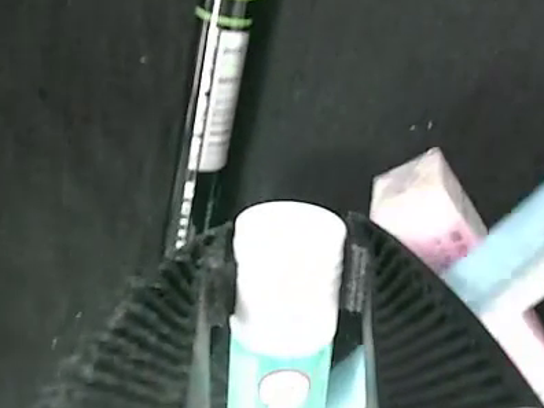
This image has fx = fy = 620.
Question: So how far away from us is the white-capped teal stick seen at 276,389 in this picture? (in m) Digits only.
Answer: 0.129

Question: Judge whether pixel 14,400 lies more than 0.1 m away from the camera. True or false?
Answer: true

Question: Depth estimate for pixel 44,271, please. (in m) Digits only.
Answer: 0.157

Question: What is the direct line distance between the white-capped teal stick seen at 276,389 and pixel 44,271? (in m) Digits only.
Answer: 0.065

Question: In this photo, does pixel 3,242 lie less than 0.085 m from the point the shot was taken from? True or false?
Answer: false

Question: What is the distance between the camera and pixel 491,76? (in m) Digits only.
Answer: 0.120

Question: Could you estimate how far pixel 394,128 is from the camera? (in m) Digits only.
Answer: 0.128

